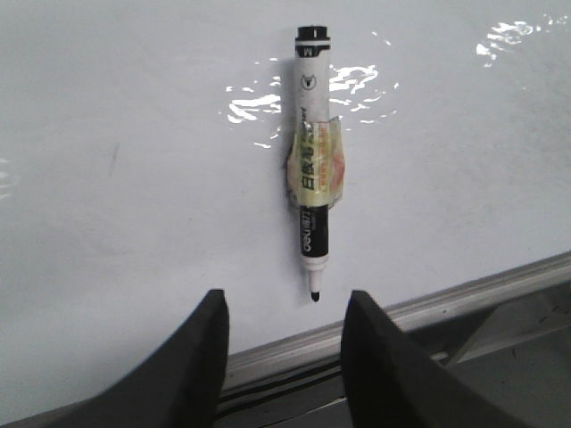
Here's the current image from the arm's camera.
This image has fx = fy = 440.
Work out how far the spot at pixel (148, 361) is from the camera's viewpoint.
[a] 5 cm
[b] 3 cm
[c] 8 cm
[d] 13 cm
[c] 8 cm
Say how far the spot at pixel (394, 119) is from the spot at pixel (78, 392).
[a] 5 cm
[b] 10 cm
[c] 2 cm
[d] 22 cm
[d] 22 cm
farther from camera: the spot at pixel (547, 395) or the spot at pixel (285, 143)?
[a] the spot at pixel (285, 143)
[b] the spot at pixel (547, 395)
[b] the spot at pixel (547, 395)
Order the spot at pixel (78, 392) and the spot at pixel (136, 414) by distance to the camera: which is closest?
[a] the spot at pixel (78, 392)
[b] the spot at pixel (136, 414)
[b] the spot at pixel (136, 414)
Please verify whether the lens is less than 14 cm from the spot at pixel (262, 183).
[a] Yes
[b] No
[b] No
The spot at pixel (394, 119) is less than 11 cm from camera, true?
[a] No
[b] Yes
[a] No
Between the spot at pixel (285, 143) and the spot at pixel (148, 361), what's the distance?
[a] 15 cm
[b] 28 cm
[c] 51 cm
[a] 15 cm
